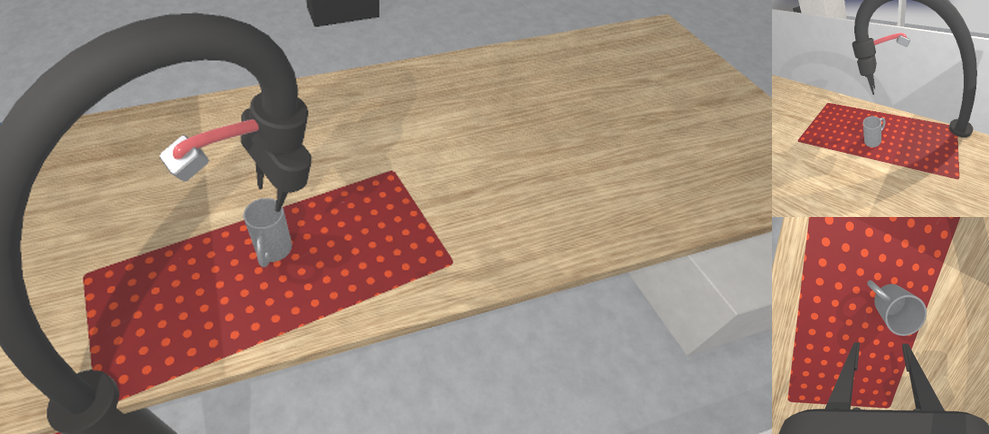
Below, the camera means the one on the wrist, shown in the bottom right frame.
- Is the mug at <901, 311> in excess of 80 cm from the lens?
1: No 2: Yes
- 1: No
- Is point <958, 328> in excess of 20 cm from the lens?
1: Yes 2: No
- 1: Yes
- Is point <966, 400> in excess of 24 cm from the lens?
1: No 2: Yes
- 2: Yes
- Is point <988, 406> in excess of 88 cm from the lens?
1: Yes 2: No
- 2: No
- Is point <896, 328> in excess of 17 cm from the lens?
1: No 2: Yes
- 2: Yes
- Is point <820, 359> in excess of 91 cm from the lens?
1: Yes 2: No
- 2: No
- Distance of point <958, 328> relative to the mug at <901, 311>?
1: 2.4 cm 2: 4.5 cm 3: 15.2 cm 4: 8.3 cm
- 3: 15.2 cm
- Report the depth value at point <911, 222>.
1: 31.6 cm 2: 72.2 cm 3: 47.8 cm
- 1: 31.6 cm
